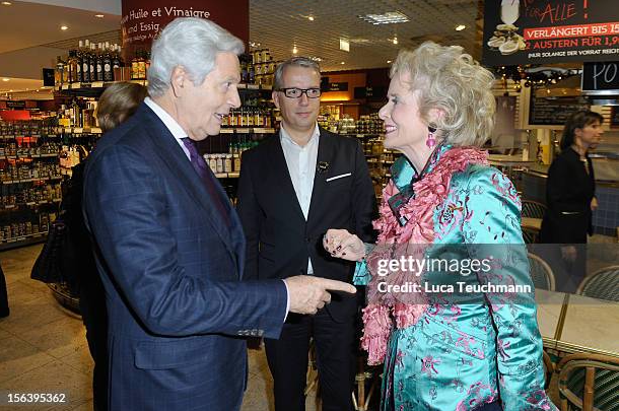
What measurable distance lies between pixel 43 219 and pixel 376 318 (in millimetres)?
8097

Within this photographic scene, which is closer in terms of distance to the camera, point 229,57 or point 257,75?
point 229,57

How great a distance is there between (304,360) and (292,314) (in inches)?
10.5

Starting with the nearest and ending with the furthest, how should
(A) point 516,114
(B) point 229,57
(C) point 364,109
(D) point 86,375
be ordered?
1. (B) point 229,57
2. (D) point 86,375
3. (A) point 516,114
4. (C) point 364,109

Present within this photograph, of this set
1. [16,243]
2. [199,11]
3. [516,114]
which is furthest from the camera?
[516,114]

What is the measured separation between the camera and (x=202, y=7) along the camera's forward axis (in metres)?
4.81

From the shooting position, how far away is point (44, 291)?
5738mm

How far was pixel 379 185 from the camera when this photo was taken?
947 centimetres

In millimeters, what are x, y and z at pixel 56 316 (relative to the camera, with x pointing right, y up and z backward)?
(-2680, -1171, -4973)

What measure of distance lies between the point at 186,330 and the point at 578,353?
164 centimetres

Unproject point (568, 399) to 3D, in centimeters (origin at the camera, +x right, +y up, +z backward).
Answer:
(121, -90, -219)

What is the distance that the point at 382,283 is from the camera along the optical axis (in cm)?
173

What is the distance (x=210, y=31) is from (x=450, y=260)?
3.38 ft

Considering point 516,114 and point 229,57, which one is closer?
point 229,57

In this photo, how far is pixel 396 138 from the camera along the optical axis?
5.59 ft

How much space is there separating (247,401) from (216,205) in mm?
2247

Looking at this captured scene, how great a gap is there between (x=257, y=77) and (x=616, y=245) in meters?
5.64

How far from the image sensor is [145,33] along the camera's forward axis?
4816mm

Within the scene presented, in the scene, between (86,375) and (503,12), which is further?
(503,12)

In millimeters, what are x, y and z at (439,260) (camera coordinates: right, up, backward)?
(416, -175, -1498)

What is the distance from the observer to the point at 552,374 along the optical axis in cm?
235

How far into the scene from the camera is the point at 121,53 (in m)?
5.38

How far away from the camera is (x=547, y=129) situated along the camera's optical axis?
9.91 meters
